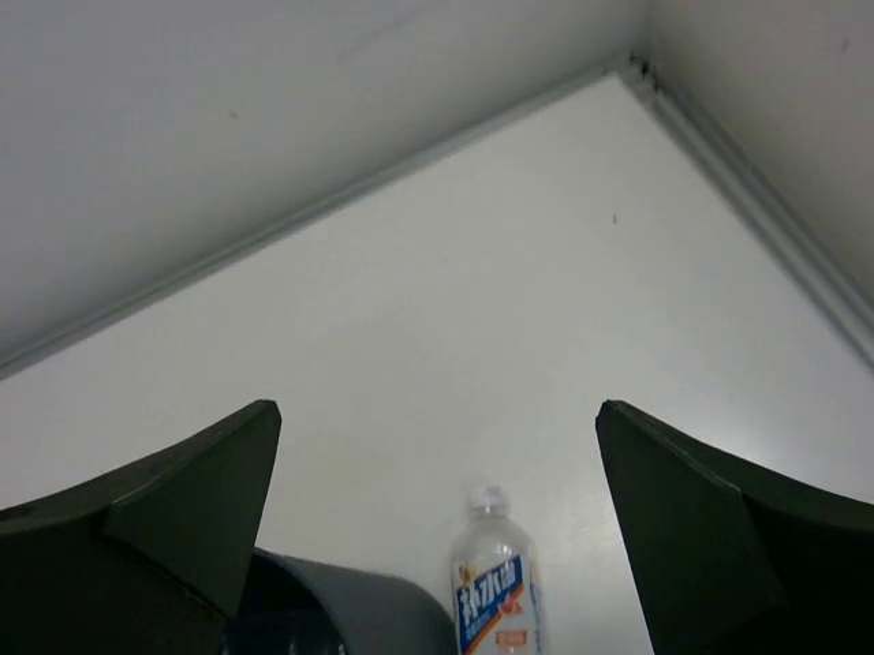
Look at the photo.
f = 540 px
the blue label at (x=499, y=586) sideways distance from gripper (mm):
41 to the right
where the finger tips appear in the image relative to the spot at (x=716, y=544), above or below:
above
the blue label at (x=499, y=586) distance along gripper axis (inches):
1.4
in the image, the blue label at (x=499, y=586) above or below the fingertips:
below
